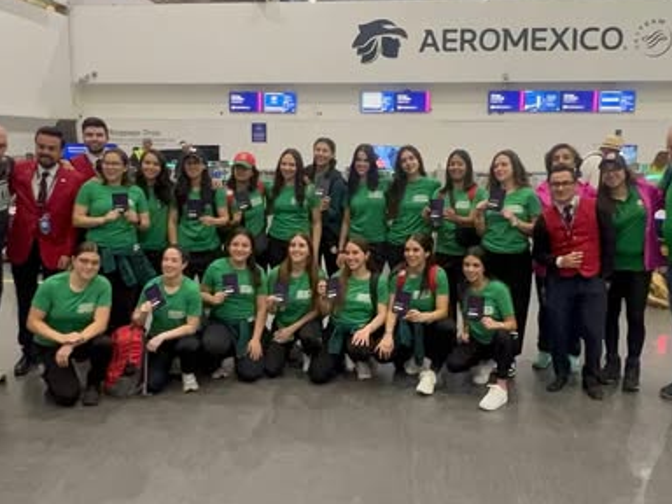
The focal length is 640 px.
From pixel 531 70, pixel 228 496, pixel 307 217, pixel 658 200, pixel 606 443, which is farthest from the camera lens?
pixel 531 70

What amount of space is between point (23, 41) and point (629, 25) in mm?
10613

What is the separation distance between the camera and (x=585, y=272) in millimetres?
3637

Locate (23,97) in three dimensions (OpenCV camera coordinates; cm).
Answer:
(-566, -281, 1167)

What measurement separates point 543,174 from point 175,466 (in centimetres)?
997

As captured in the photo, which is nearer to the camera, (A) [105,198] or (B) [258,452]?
(B) [258,452]

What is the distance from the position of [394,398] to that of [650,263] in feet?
5.59

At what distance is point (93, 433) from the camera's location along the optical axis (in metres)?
3.27

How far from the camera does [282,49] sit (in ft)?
38.5

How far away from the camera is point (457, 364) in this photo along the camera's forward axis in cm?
388

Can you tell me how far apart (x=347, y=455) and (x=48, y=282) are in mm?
1927

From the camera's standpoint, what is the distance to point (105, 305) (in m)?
3.71

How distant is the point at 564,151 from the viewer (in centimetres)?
383

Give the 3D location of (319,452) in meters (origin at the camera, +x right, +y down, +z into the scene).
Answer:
(-0.08, 0.95, 3.06)

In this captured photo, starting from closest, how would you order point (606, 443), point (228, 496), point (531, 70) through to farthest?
point (228, 496) < point (606, 443) < point (531, 70)

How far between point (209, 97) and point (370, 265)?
352 inches

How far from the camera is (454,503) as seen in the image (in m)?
2.61

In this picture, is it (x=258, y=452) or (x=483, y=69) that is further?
(x=483, y=69)

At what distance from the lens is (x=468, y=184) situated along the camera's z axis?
13.8ft

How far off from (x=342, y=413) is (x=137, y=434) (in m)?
1.07

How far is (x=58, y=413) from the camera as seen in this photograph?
3.51 metres

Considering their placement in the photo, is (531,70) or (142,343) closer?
(142,343)

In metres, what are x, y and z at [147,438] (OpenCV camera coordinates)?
(-0.93, 0.92, 3.21)
